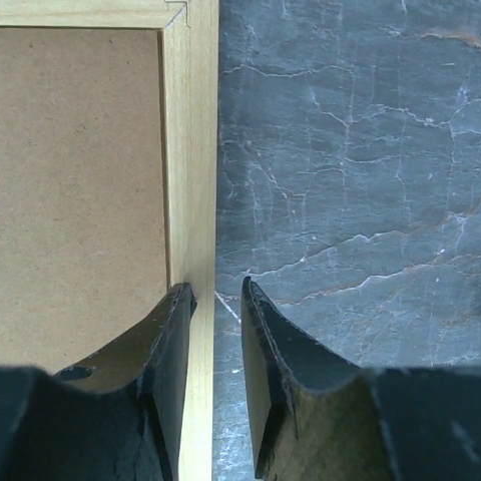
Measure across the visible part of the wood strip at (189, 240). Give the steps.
True size ~ 1.6 cm
Endpoints: (168, 240), (214, 240)
Size in pixels = 214 - 168 = 46 px
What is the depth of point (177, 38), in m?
0.125
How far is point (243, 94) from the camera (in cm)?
14.2
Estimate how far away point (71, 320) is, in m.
0.162
